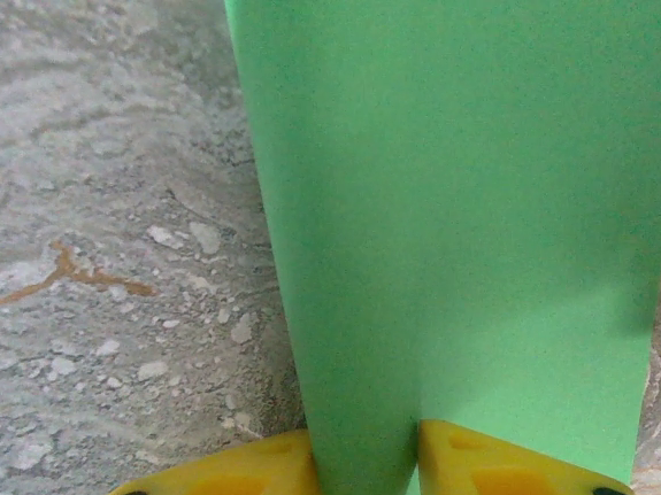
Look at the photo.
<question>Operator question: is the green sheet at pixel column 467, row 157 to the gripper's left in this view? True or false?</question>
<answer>False.</answer>
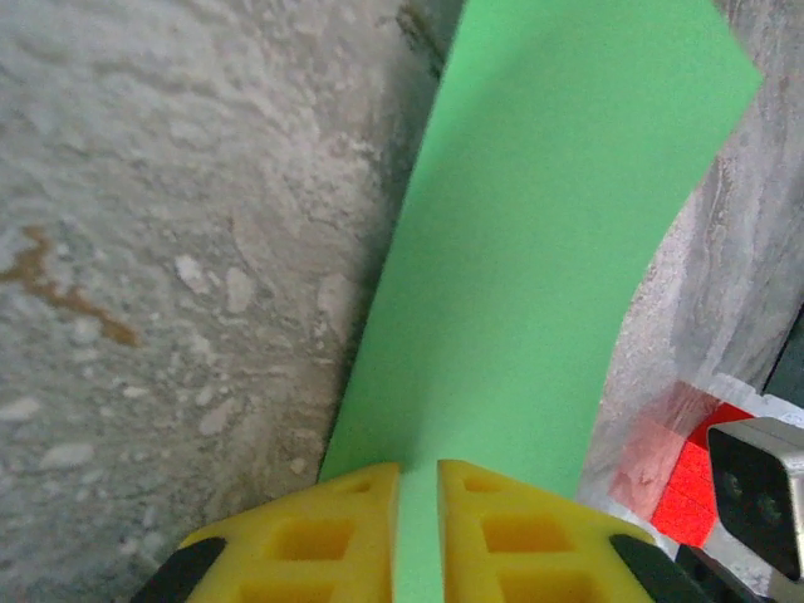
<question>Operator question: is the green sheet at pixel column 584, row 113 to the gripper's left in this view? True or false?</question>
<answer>False.</answer>
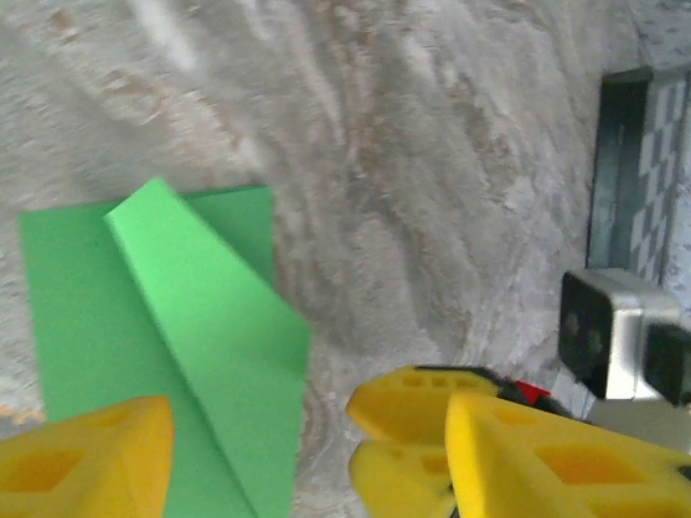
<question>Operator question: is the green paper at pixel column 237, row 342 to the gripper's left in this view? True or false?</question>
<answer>True.</answer>
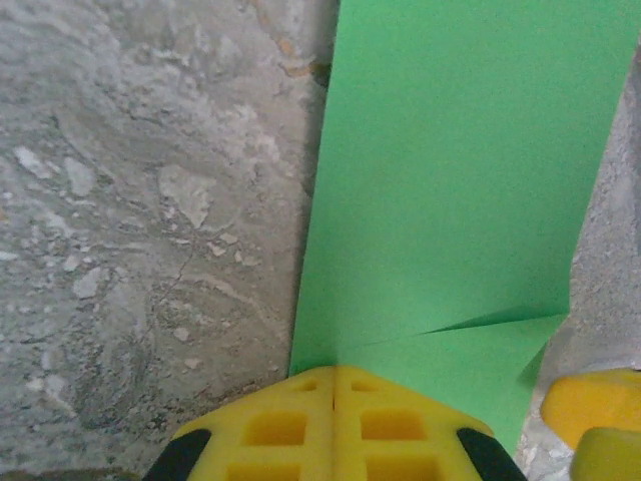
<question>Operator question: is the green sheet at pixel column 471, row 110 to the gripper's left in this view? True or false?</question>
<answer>False.</answer>
